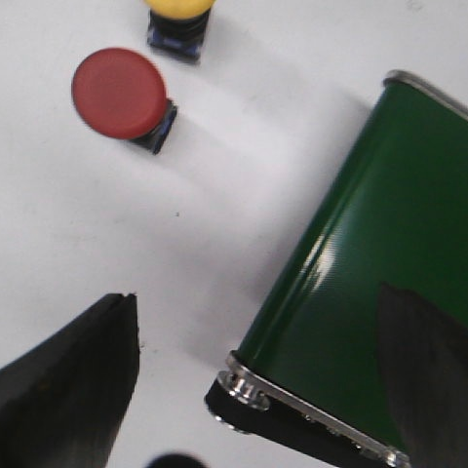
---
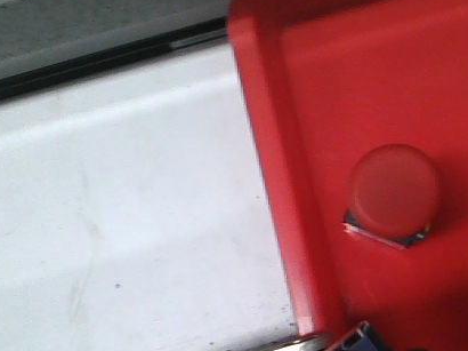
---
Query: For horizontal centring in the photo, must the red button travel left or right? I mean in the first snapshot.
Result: right
